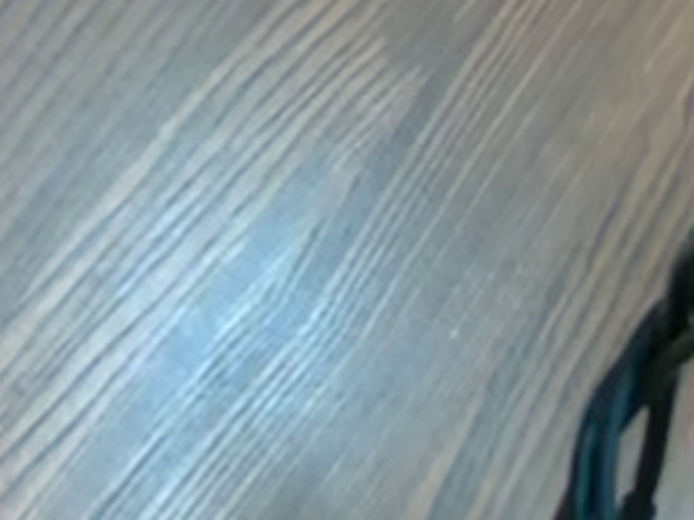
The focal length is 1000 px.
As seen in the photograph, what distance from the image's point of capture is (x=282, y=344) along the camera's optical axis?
391 millimetres

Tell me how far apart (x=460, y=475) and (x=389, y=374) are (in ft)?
0.15

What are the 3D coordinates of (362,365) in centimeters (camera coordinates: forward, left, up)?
(38.9, -0.7, -4.0)

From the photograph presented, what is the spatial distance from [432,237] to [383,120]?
0.05m

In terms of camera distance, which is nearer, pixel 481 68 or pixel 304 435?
pixel 304 435

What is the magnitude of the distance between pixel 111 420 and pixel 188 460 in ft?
0.10

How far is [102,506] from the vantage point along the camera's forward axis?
1.252 ft

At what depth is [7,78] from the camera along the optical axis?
41.0 centimetres

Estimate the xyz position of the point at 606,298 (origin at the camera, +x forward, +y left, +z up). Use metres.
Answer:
(0.393, -0.105, -0.015)

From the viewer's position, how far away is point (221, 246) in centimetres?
39.8

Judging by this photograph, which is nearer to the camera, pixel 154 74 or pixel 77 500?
pixel 77 500

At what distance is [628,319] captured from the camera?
391mm

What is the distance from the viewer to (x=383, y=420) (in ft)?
1.26

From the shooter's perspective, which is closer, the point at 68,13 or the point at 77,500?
the point at 77,500

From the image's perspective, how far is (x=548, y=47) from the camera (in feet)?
1.35

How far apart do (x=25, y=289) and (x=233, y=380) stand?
0.09 m

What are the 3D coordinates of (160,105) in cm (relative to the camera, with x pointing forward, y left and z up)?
(40.8, 7.2, 6.2)

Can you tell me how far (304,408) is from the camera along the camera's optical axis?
1.269ft

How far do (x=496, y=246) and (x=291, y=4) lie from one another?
0.431 ft

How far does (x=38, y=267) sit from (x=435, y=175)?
0.510ft

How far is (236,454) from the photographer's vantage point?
384mm
